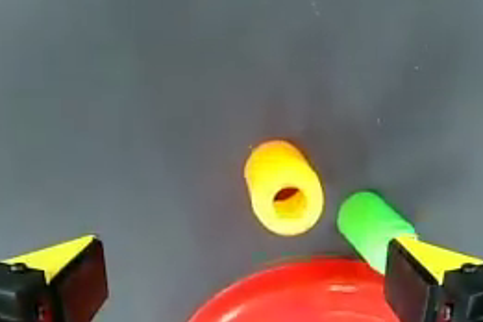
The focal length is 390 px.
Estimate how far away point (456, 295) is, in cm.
6.2
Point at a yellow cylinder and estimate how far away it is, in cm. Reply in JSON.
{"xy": [284, 182], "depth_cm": 14.5}
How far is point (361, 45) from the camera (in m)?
0.198
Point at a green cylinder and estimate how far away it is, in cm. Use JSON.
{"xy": [369, 221], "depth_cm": 16.8}
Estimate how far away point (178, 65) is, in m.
0.193
